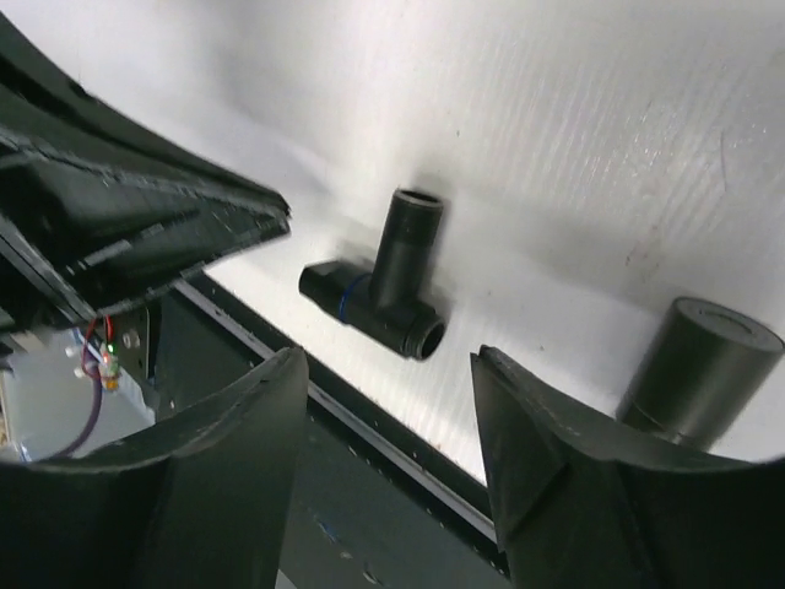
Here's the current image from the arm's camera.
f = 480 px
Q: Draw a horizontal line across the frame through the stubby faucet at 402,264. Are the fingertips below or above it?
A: Below
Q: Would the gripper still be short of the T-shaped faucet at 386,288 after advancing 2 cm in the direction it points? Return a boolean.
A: True
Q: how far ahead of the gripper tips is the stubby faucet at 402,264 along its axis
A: 4.4 cm
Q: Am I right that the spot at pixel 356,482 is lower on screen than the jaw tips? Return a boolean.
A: True
